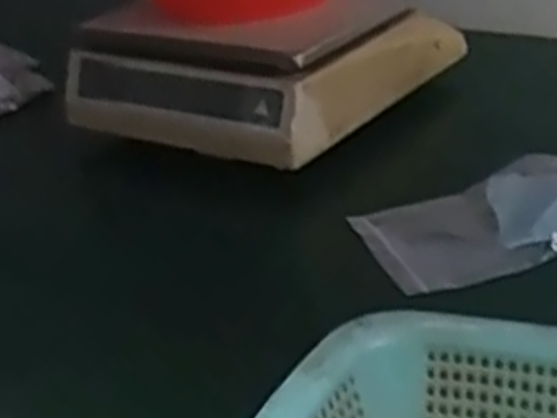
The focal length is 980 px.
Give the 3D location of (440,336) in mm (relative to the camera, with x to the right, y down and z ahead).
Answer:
(73, 58, 446)

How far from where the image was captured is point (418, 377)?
45.1 cm

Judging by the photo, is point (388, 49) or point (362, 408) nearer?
point (362, 408)

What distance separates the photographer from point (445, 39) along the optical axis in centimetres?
92.1

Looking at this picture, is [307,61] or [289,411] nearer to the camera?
[289,411]

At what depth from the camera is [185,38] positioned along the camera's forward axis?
84.4 centimetres

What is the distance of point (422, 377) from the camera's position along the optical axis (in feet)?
1.48

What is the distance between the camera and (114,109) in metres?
0.86

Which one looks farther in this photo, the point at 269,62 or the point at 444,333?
the point at 269,62

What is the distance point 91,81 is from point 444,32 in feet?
1.08

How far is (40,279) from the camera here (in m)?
0.95

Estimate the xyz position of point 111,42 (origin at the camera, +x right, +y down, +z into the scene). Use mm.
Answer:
(-146, -145, 860)

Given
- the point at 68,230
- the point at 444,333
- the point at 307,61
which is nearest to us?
the point at 444,333

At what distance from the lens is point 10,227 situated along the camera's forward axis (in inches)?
37.56

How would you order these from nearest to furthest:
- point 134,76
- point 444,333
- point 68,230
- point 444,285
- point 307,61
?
1. point 444,333
2. point 444,285
3. point 307,61
4. point 134,76
5. point 68,230

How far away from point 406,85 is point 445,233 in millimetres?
230

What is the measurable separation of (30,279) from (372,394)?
58.3 centimetres

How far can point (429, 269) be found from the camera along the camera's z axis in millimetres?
659

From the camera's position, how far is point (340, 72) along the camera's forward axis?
78.1 centimetres

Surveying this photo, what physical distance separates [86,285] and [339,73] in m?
0.35

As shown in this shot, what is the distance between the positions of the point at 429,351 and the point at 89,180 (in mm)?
604

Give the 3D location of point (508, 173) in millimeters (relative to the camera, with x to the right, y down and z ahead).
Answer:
(173, -27, 734)

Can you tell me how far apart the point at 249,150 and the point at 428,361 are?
1.159ft
